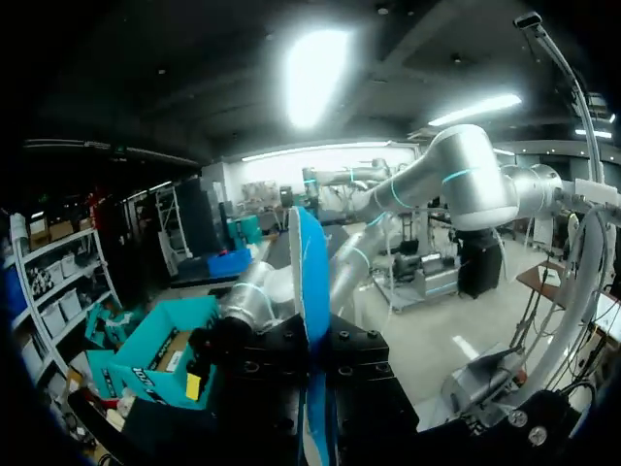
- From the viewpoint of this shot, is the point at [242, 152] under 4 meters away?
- no
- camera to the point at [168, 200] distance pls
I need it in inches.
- 132.0 inches.
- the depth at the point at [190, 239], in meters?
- Roughly 1.653 meters from the viewpoint.
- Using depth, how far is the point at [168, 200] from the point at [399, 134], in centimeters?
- Roughly 610.3 centimeters.
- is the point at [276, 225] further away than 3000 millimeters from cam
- yes
